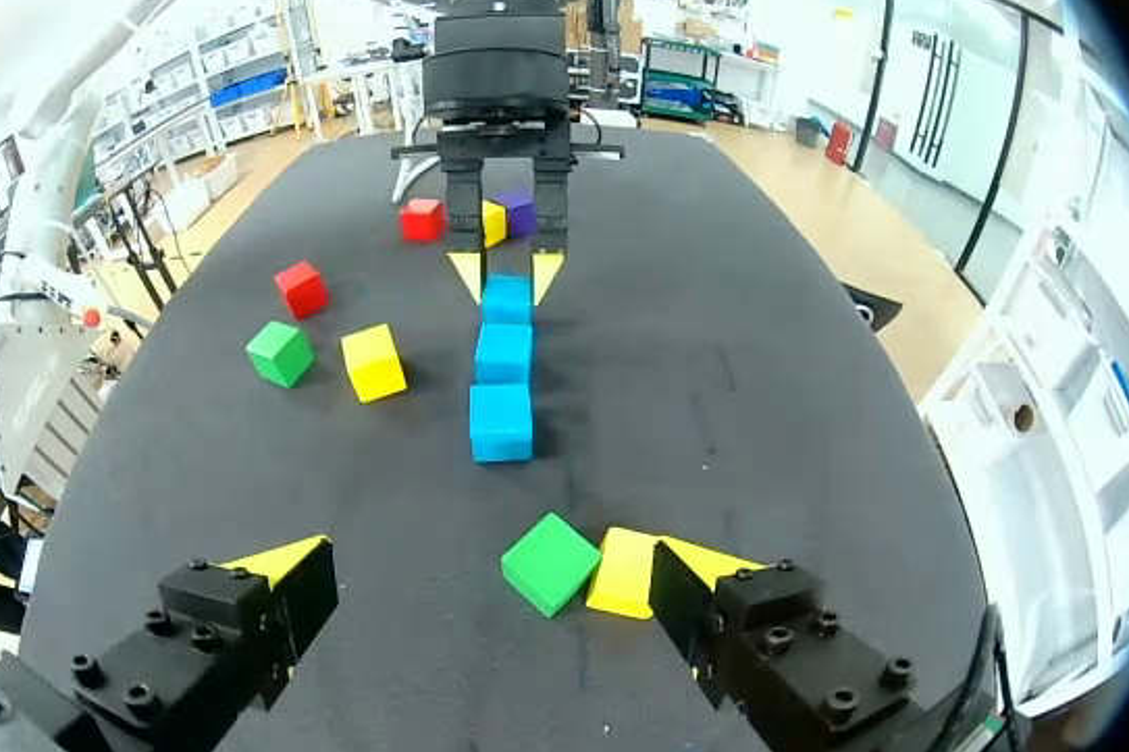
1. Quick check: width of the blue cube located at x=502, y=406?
29 millimetres.
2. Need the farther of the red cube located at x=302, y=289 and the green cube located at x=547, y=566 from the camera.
The red cube.
